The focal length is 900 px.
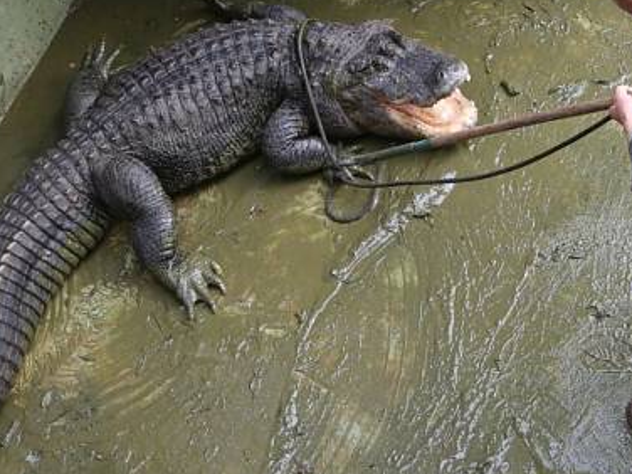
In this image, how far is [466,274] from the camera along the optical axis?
9.90 feet

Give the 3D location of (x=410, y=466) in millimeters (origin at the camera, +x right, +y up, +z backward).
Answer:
(288, -692, -2693)

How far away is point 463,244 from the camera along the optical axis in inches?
122

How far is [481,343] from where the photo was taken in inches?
112

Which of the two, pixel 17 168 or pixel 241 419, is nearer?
pixel 241 419

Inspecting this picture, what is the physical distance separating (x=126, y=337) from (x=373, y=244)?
3.12ft

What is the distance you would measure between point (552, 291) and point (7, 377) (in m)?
1.88

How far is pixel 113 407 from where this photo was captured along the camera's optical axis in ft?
10.2

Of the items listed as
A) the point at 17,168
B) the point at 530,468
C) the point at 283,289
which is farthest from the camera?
the point at 17,168

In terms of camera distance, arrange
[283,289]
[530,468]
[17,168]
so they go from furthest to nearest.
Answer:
1. [17,168]
2. [283,289]
3. [530,468]

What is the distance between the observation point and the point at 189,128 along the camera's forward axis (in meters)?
3.56

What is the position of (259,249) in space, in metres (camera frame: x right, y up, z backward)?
(-0.21, -0.05, -3.37)

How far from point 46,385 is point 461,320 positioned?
1.48 m

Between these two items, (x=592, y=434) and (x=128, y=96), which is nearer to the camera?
(x=592, y=434)

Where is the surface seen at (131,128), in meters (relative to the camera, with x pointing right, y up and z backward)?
(-0.71, 0.42, -3.56)

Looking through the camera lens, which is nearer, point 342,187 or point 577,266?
point 577,266

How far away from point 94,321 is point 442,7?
6.26 feet

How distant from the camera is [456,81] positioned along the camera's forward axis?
336 cm

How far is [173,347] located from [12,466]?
0.65 meters

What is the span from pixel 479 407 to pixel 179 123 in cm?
164

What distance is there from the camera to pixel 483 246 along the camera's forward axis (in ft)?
10.1

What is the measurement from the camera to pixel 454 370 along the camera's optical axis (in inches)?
111

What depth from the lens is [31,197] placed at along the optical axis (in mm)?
3459
